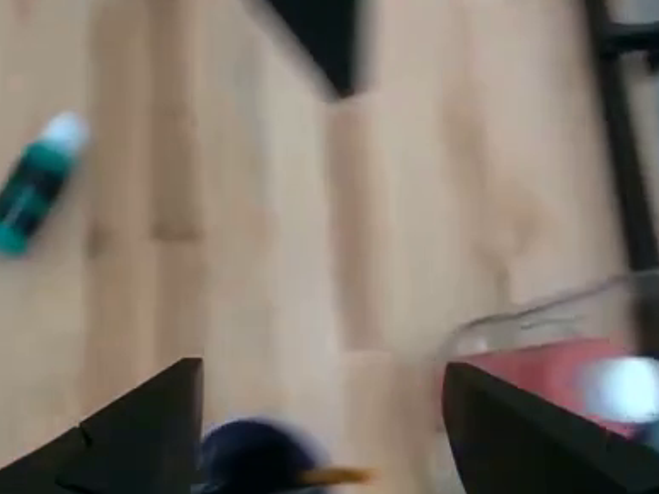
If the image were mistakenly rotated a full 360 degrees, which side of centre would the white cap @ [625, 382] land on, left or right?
right
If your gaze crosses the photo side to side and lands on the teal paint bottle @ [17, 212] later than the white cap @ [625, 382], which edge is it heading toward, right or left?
left
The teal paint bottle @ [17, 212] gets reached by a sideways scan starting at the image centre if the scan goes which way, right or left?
left
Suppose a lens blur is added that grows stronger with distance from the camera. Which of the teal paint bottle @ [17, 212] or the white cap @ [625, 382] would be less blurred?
the white cap
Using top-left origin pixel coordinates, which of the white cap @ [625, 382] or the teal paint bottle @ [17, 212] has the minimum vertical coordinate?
the teal paint bottle
